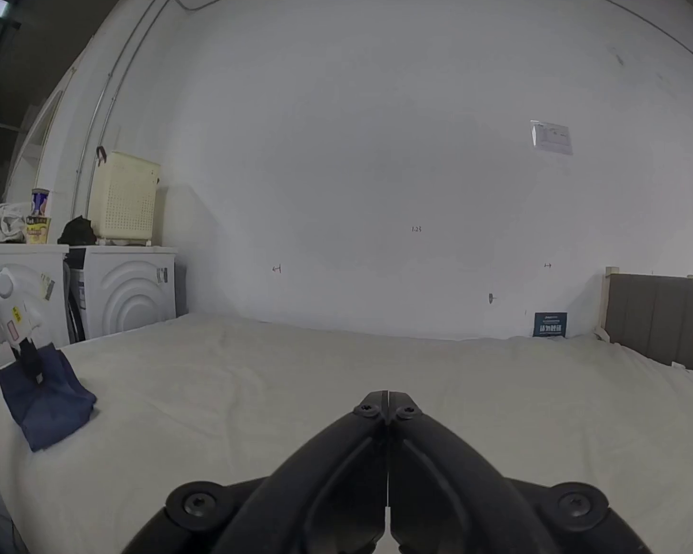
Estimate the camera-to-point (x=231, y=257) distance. 134.1 cm
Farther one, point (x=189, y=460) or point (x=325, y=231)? point (x=325, y=231)
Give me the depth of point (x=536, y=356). 72.2 cm
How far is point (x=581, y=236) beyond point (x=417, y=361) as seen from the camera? 13.4 cm
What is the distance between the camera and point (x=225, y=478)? 28.9 cm
